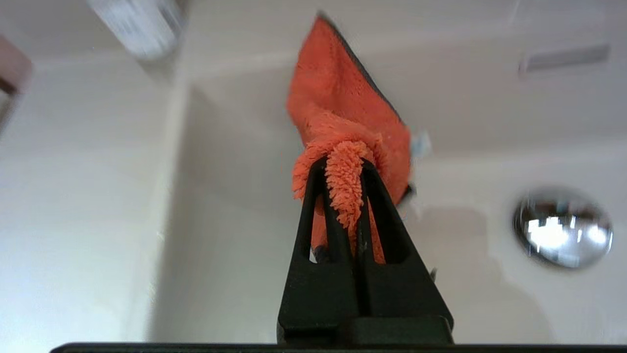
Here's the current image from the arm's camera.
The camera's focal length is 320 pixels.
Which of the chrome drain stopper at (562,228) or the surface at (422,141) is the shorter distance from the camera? chrome drain stopper at (562,228)
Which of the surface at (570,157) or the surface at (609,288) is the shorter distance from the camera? surface at (609,288)
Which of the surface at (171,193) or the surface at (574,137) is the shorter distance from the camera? surface at (171,193)
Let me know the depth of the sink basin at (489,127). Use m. 0.279
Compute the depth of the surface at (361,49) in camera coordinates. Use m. 0.274
